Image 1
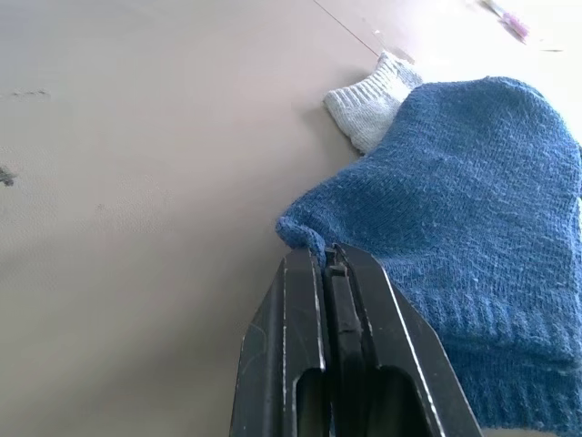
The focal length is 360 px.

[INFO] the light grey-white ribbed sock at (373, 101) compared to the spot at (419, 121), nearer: the spot at (419, 121)
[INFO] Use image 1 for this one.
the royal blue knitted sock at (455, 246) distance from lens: 11 centimeters
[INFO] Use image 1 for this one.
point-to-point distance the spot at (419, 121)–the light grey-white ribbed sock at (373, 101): 4 centimeters
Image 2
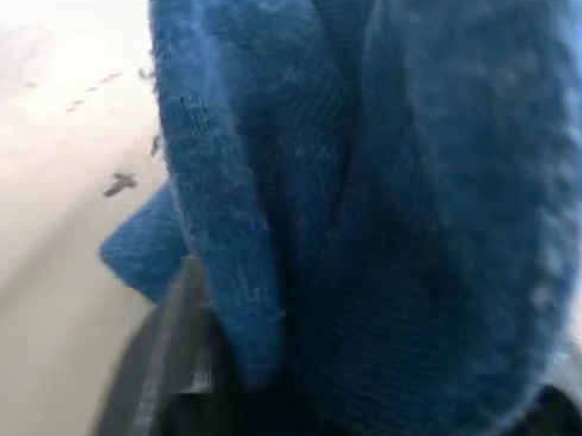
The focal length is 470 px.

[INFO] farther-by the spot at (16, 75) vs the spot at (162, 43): 8 centimeters
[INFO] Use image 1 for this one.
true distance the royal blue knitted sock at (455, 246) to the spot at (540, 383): 4 centimeters
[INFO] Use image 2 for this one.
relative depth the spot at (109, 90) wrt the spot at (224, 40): 7 centimeters
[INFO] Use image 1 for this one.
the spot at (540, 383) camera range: 9 centimeters
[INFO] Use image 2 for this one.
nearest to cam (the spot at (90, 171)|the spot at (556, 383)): the spot at (556, 383)
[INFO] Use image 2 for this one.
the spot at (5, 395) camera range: 9 centimeters
